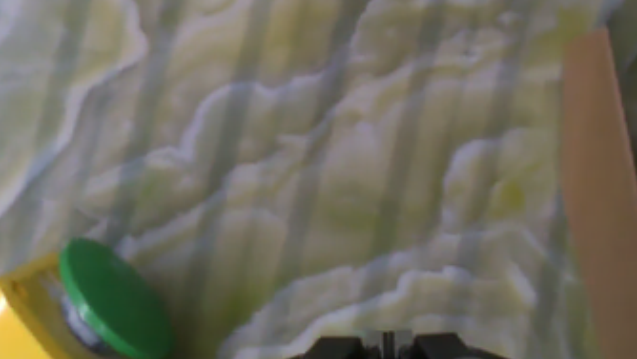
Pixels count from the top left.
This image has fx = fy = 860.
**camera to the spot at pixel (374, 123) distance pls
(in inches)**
I'd say 15.7 in.

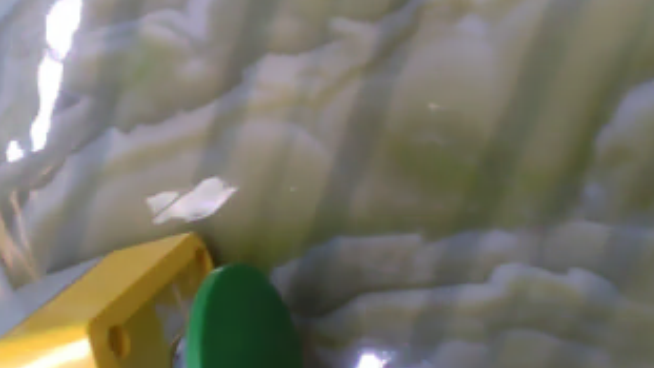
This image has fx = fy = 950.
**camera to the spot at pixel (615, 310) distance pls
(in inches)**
I'd say 10.7 in.

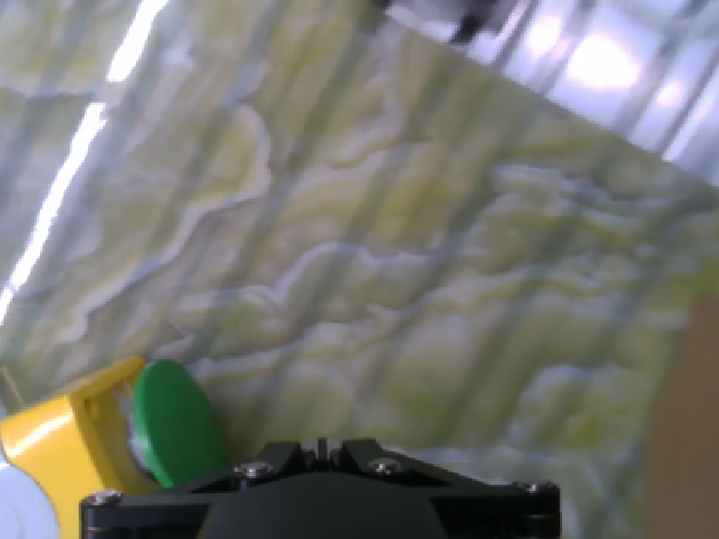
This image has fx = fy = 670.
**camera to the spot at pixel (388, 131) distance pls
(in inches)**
I'd say 15.0 in.

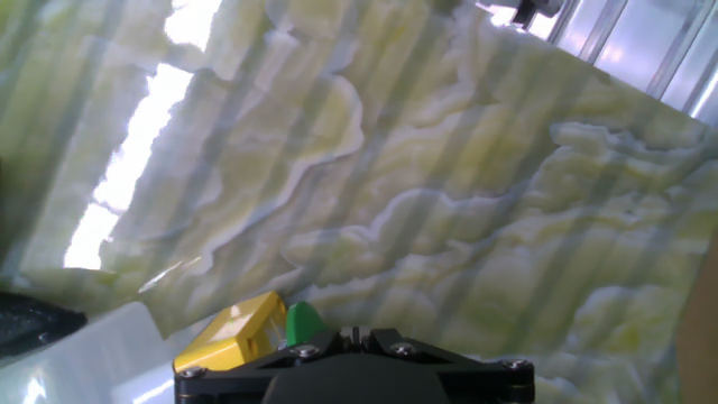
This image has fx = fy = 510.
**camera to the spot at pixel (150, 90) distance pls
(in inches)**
I'd say 11.1 in.

